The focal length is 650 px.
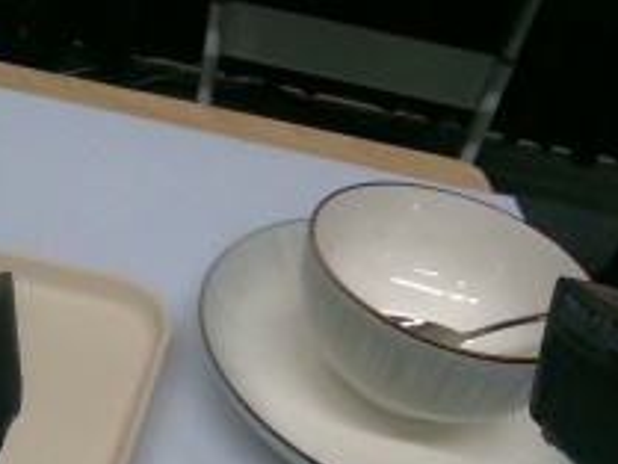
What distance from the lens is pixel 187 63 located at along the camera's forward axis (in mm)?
2176

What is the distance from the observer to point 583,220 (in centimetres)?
200.9

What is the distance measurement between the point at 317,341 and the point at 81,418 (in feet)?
0.316

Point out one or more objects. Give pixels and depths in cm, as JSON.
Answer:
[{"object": "bowl", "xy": [409, 373], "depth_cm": 22.4}]

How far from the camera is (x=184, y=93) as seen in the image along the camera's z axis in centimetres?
204.8

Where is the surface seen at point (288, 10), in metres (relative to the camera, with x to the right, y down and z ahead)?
(-0.063, -0.592, 1.778)

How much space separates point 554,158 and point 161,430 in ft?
7.618

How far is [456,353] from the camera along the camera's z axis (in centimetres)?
21.5

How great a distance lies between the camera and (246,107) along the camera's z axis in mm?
2082

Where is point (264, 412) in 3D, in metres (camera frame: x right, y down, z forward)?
(-0.017, 0.068, 0.238)

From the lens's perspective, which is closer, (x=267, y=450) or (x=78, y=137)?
(x=267, y=450)

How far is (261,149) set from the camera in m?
0.476

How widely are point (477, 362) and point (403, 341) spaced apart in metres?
0.024

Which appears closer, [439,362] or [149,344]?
[439,362]

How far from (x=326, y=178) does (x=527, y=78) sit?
1.892 metres

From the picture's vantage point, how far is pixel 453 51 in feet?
5.708

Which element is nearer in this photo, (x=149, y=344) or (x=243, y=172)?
(x=149, y=344)

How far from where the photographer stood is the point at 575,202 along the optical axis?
209.9cm
